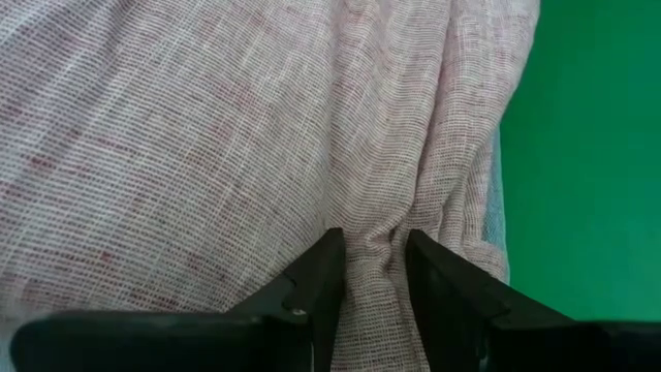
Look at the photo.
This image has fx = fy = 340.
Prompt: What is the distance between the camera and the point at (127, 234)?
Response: approximately 74mm

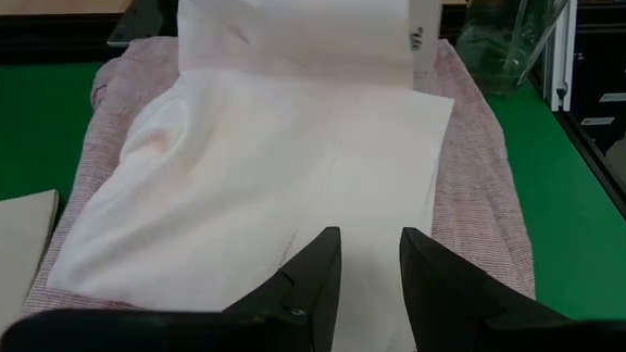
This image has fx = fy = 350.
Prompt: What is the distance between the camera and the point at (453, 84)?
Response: approximately 211mm

